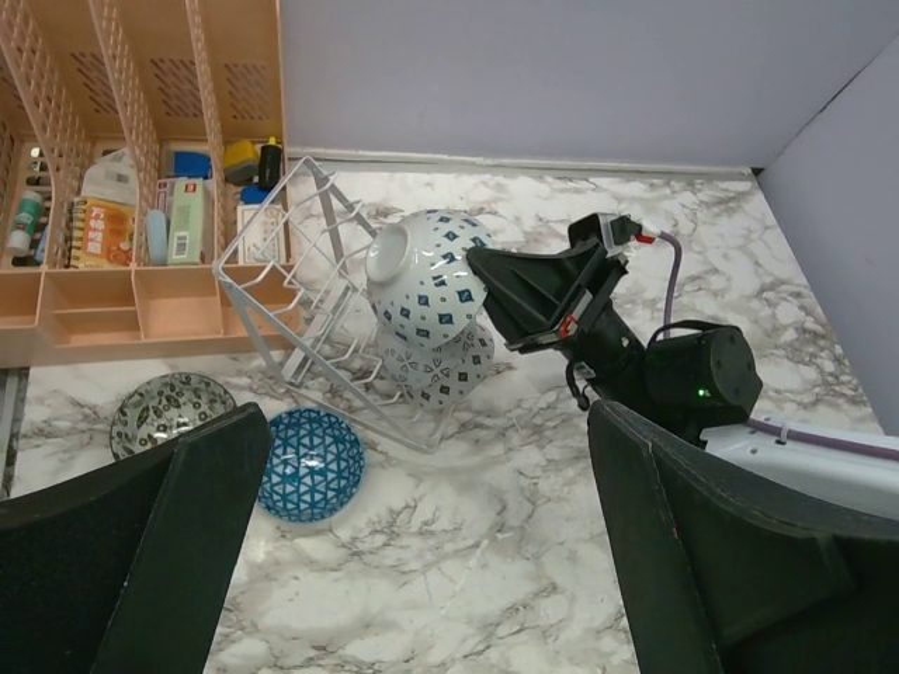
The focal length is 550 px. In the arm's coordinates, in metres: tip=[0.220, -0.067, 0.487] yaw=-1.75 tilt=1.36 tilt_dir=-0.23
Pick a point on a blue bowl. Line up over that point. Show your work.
Blue bowl: pixel (316, 459)
Spot straight below the gripper: (344, 574)
Offset right in the picture ≈ -0.039 m
Offset up in the picture ≈ 0.102 m
Picture right, in the arm's axes = (cos(yaw), sin(yaw)) = (cos(-1.75), sin(-1.75)) = (-0.178, -0.984)
Picture up, in the arm's axes = (-sin(yaw), cos(yaw)) = (0.984, -0.178)
Move = offset right × picture right + offset up × picture up = -0.039 × (-0.178, -0.984) + 0.102 × (0.984, -0.178) = (0.107, 0.020) m
Goal = tip + move = (0.220, -0.067) + (0.107, 0.020) = (0.327, -0.047) m
Length of the move = √(0.107² + 0.020²) = 0.109 m
Lined up to begin with (within 0.02 m)? 0.109 ≥ 0.02, so no
